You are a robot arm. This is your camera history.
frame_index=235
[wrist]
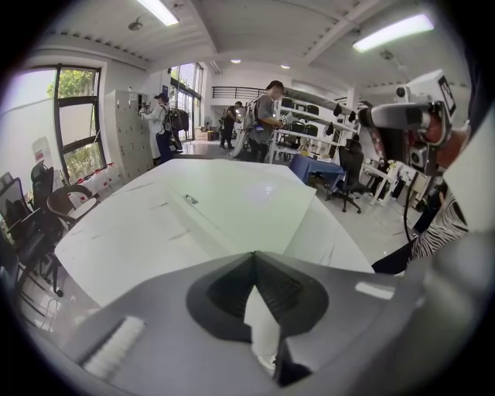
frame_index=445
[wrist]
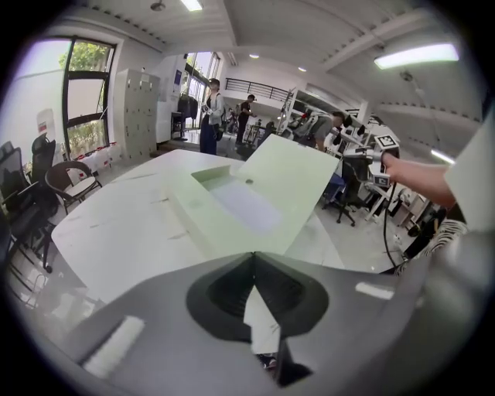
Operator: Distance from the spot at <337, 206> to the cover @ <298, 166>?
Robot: 7.6 feet.
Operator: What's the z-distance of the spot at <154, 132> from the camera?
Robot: 6.8 feet.
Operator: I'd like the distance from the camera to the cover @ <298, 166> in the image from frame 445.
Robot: 1.3 feet.
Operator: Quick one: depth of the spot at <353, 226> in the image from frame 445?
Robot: 5.7 feet.
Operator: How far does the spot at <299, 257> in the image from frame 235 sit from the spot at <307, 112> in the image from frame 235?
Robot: 8.8 feet.
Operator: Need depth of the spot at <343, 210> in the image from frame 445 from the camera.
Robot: 6.2 feet.
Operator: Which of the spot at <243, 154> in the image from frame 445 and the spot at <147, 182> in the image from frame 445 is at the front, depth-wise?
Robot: The spot at <147, 182> in the image from frame 445.
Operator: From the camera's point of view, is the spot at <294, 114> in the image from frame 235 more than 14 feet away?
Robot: No.
